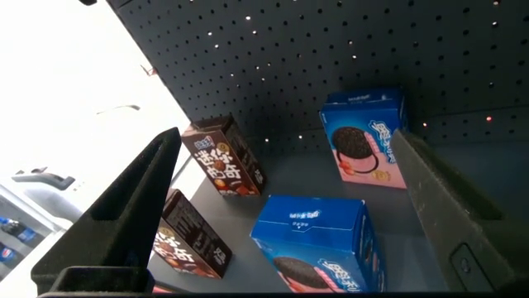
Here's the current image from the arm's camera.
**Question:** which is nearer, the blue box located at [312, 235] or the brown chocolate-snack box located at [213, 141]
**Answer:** The blue box, I think.

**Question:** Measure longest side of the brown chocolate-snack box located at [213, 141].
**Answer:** Around 15.8 centimeters long.

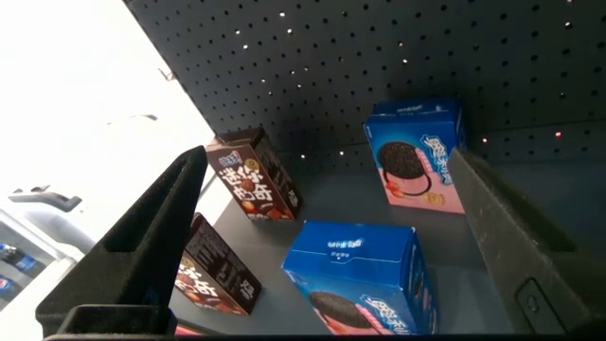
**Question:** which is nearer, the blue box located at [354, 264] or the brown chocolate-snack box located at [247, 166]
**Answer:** The blue box, I think.

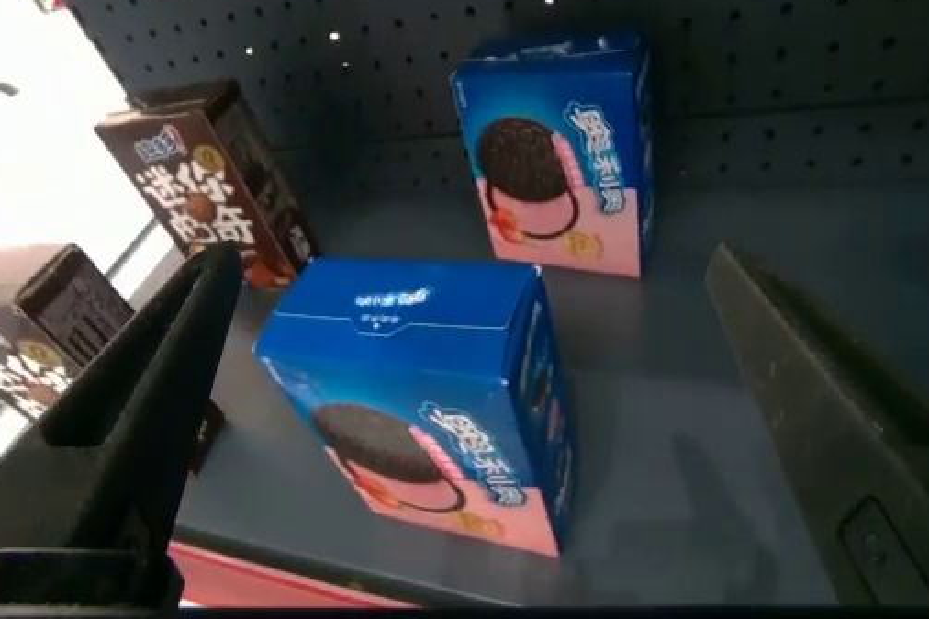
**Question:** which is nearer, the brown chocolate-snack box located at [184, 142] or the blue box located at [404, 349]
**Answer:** The blue box, I think.

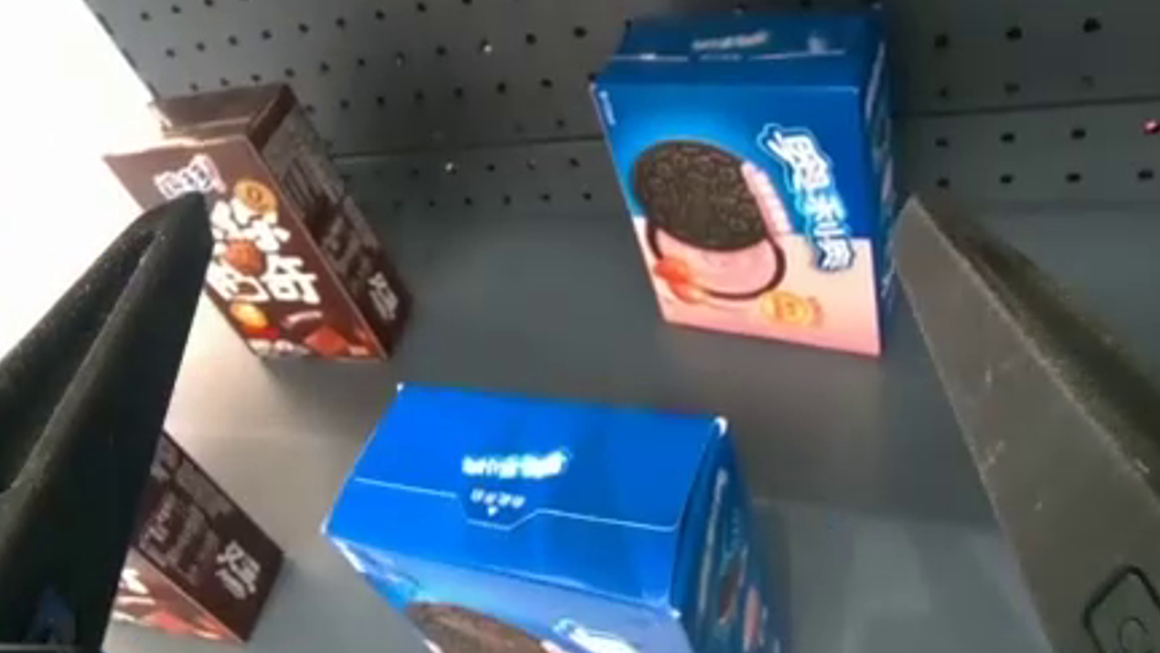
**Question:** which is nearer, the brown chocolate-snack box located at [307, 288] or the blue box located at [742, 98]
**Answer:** The blue box, I think.

